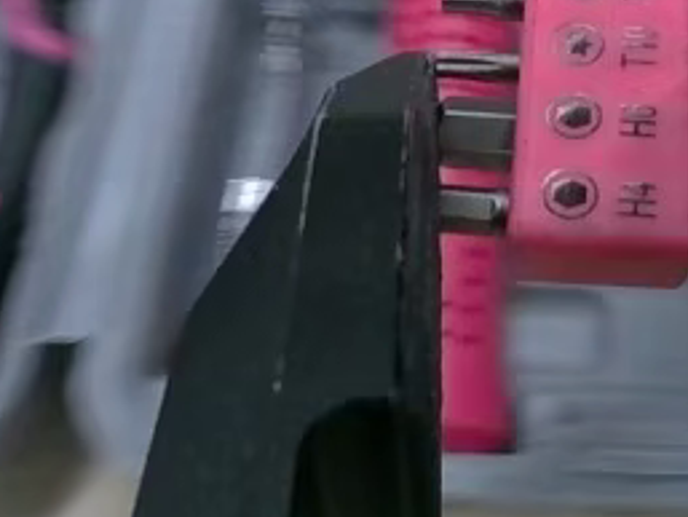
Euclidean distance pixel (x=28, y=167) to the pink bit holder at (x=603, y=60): 0.13 metres
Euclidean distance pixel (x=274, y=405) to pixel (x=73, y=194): 0.14 metres
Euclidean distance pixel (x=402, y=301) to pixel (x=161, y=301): 0.12 metres
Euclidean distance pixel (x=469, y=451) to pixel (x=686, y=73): 0.09 metres
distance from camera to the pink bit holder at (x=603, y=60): 0.09 metres
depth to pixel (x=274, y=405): 0.06 metres
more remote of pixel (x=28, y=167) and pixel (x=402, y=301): pixel (x=28, y=167)
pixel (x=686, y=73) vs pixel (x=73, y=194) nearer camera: pixel (x=686, y=73)
